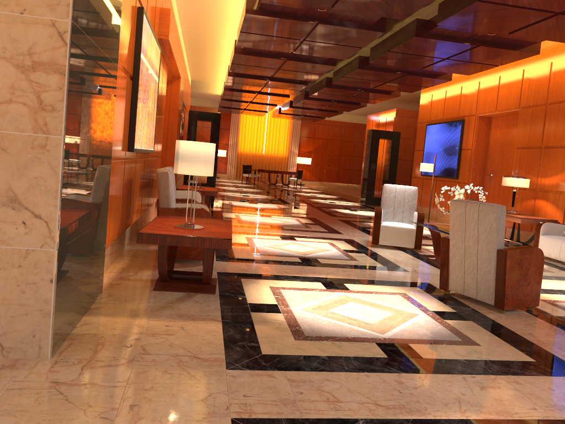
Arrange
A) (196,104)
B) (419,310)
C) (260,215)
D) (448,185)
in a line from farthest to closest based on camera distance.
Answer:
(196,104) > (448,185) > (260,215) > (419,310)

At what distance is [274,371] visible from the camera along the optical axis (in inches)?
108

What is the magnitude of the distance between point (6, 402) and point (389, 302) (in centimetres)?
311

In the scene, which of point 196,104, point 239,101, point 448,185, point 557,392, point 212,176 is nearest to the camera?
point 557,392

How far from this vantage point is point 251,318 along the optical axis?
3596 millimetres

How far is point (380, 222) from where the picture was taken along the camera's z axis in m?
7.42

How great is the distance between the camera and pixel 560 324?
4181mm

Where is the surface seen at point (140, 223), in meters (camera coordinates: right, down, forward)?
(-2.02, 0.44, 6.97)

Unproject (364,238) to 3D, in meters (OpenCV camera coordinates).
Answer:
(1.40, 0.78, 8.28)

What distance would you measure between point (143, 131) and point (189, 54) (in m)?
9.97

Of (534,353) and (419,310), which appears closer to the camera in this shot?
(534,353)

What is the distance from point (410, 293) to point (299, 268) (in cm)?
129

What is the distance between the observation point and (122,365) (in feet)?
8.63

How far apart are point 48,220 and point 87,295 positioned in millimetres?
1001

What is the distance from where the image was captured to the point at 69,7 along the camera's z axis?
2.51m

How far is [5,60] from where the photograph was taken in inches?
97.9

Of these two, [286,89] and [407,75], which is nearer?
[407,75]

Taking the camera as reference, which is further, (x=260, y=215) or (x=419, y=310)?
(x=260, y=215)

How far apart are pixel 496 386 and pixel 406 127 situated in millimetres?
16149

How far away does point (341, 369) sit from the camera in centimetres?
285

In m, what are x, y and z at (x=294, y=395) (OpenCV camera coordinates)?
(0.06, 1.02, 2.47)

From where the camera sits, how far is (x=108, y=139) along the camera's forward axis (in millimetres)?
3702

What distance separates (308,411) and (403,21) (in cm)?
892
